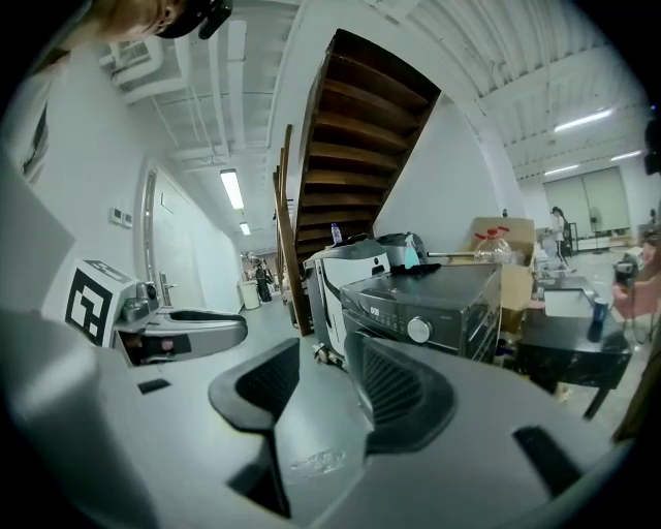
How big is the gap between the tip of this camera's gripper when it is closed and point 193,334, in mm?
122

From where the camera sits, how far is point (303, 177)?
1.33 meters

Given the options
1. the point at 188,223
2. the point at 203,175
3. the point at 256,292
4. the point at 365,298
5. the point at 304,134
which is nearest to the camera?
the point at 365,298

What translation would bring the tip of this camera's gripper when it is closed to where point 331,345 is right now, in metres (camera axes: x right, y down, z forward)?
(0.015, 0.670, 1.116)

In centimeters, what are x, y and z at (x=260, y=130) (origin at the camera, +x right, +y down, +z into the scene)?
(-77.2, -144.7, 135.4)

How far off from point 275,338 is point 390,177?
107.67 inches

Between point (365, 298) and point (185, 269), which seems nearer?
point (365, 298)

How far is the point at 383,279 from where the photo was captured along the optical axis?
0.75 meters

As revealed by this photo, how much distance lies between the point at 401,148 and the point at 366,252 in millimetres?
1401

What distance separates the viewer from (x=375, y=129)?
1.25 m

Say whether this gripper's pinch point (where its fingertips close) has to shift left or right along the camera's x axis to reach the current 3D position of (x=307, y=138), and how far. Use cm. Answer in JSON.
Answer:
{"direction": "left", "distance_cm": 17.7}

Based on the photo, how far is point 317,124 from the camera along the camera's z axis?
1028mm

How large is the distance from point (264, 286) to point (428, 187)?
4584 millimetres

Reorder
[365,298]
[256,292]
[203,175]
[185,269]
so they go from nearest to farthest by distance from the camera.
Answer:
[365,298] → [185,269] → [203,175] → [256,292]

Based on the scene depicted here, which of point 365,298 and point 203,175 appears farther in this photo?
point 203,175

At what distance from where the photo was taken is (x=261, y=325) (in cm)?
260.0

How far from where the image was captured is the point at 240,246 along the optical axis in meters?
4.19

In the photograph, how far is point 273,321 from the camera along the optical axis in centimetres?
272.5

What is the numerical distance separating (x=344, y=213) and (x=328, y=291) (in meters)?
1.30

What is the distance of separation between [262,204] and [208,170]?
1511 millimetres

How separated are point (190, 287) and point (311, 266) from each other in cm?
140.2

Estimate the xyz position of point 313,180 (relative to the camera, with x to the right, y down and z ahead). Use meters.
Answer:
(-0.163, -0.787, 1.430)

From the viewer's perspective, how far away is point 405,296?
0.45m

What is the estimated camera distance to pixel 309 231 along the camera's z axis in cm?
209.3

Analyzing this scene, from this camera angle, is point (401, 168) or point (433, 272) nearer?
point (433, 272)

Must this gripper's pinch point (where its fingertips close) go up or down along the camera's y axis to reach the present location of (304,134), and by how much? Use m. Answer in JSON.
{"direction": "up", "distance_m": 1.106}

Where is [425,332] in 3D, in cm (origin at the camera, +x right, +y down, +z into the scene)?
(23.2, 17.6, 32.7)
